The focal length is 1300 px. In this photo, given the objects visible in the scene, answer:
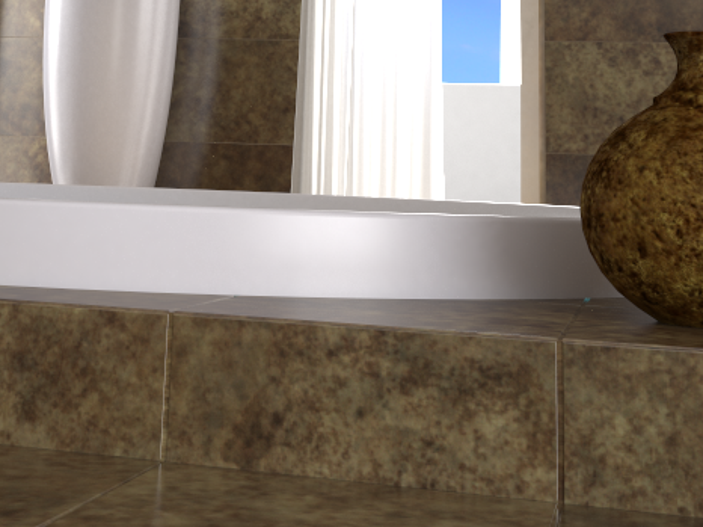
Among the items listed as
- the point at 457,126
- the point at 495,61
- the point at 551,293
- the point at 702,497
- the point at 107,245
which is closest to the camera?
the point at 702,497

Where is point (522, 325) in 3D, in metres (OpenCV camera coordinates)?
(0.15, 0.05, 1.21)

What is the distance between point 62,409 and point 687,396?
53 cm

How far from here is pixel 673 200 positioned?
3.90 ft

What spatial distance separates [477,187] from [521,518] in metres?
5.90

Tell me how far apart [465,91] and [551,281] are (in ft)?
18.0

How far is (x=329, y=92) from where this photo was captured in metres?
4.37

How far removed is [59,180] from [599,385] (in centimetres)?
338

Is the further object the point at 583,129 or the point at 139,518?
the point at 583,129

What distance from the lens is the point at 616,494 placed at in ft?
3.66

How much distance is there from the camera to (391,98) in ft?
14.3

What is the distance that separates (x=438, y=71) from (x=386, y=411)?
10.8 ft

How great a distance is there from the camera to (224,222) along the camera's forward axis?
137 centimetres

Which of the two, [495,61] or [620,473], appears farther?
[495,61]

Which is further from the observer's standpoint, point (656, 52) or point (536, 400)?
point (656, 52)

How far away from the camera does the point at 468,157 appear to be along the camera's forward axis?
6.92 meters

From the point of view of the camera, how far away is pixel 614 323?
49.6 inches

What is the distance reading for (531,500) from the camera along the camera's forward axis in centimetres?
113

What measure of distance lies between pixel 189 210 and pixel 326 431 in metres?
0.31

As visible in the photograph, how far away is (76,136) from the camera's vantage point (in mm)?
4202

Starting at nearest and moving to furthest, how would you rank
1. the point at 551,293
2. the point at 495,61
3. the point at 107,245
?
the point at 107,245
the point at 551,293
the point at 495,61

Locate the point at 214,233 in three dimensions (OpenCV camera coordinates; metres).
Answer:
(-0.14, -0.03, 1.37)

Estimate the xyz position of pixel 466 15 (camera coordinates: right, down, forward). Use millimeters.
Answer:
(1819, -3755, 20182)
